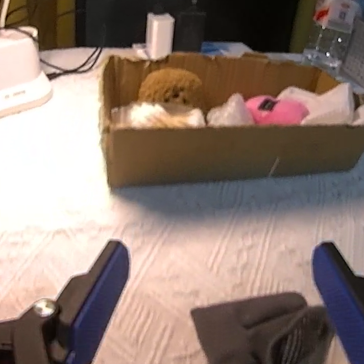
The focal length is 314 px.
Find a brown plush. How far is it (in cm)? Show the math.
Pixel: (169, 88)
Endpoints: (141, 83), (201, 89)
Apparent size = sqrt((201 - 141)^2 + (89 - 83)^2) = 60 px
Actual size ≈ 6.1 cm
Distance from the camera = focal length * actual size / apparent size = 314 * 6.1 / 60 = 31.9 cm
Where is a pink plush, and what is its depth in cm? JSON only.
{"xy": [274, 108], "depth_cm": 31.9}
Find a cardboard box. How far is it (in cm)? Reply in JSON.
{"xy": [235, 149], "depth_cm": 24.6}
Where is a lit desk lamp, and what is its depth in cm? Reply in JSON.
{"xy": [9, 83], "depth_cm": 31.2}
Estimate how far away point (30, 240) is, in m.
0.195
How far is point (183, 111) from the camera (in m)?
0.293
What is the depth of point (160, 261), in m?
0.210
